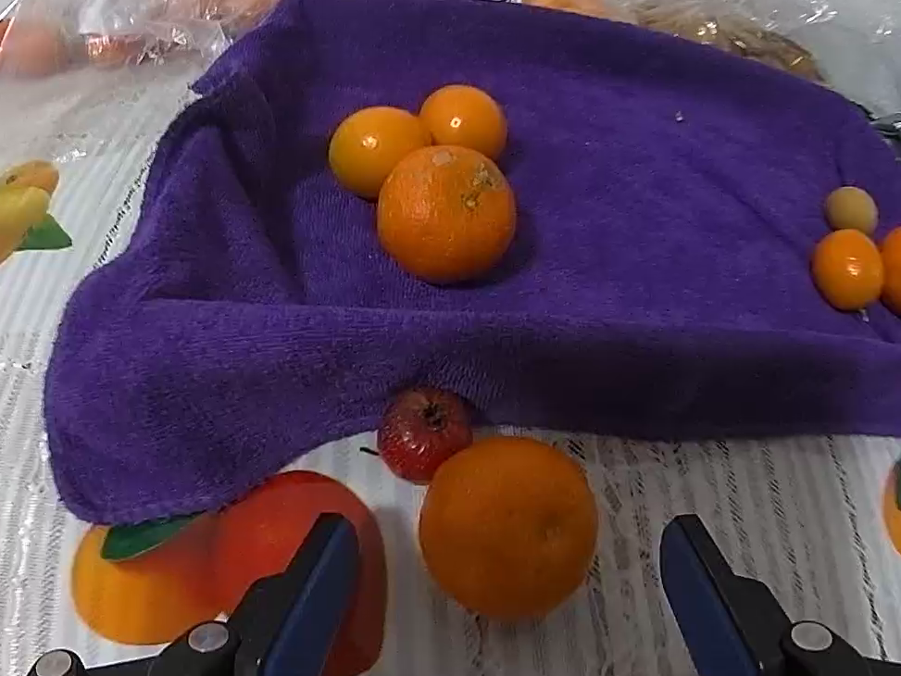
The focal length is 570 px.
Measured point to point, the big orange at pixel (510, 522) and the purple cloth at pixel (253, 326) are 6.7 centimeters apart.
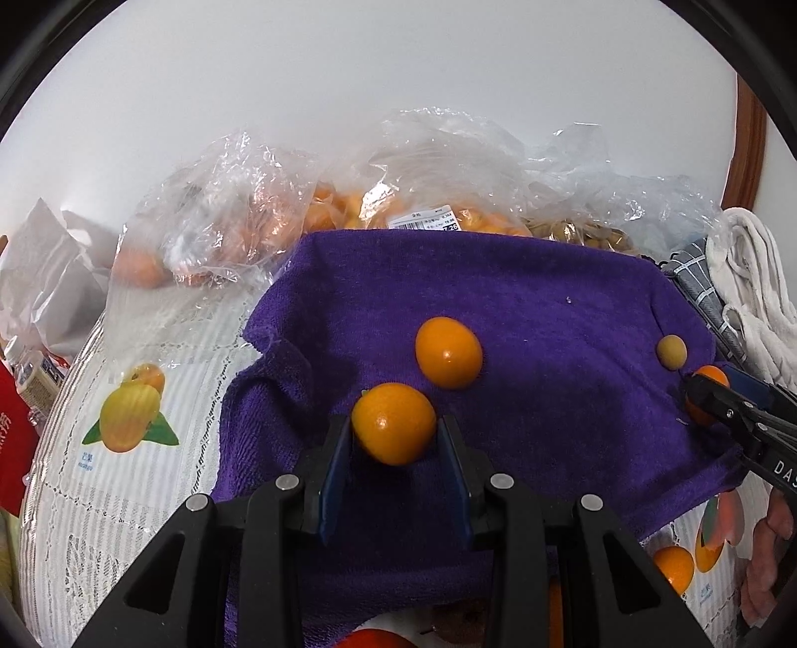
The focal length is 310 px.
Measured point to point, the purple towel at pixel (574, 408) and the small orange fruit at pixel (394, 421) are 10.7 centimeters apart.
